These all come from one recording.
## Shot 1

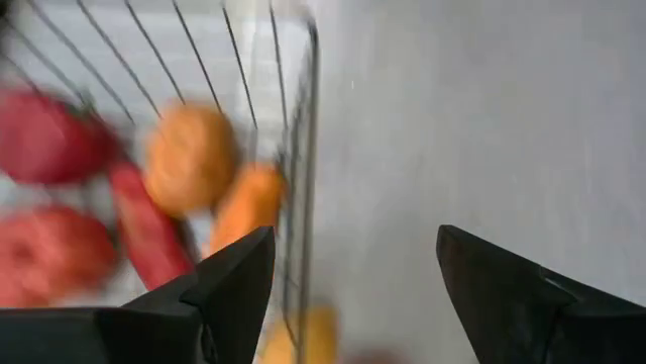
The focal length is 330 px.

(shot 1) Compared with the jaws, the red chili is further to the left in the image.
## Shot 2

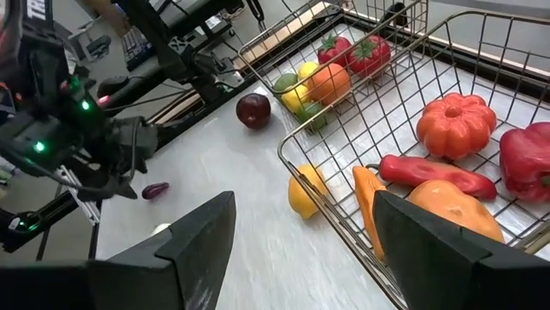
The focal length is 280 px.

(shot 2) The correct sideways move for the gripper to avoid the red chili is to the left.
